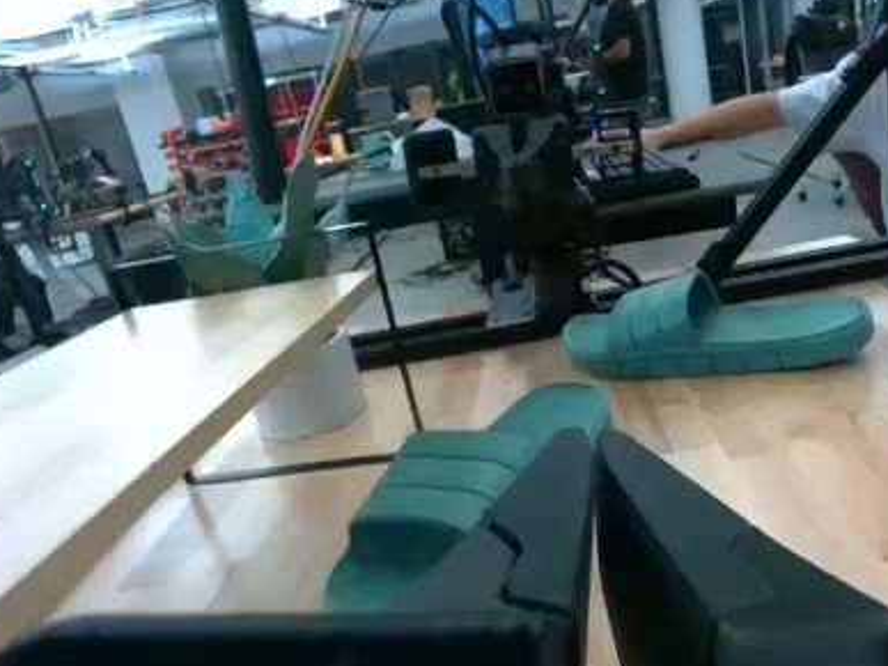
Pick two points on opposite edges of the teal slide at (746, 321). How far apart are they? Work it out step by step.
Real size ≈ 24.5 cm
Endpoints: (565, 331), (870, 315)
Size in the image = √((870 - 565)² + (331 - 315)²) = 305 px
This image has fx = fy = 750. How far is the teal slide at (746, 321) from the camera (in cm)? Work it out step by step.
Distance = focal length × real size / size in the image = 750 × 24.5 / 305 = 60.2 cm
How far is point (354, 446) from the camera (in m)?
0.59
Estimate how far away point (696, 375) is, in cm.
58.3
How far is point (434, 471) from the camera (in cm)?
41.6
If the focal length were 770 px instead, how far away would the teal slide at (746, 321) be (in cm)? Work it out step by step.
Distance = focal length × real size / size in the image = 770 × 24.5 / 305 = 61.9 cm
